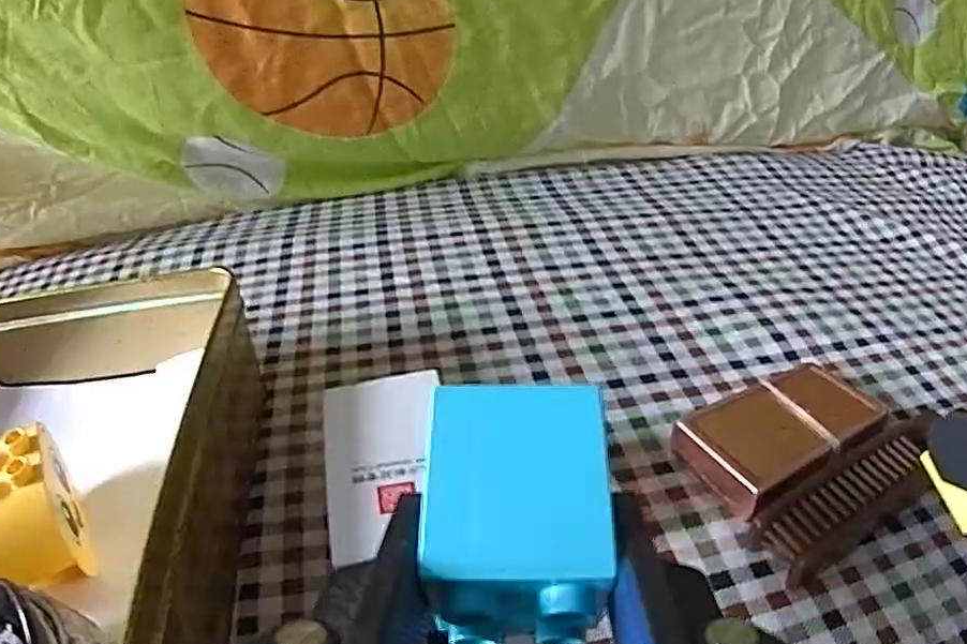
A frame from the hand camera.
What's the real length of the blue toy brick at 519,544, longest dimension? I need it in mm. 44
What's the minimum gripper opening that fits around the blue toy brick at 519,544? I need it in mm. 31
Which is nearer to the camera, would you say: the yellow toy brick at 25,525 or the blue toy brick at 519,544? blue toy brick
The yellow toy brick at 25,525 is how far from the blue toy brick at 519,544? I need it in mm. 144
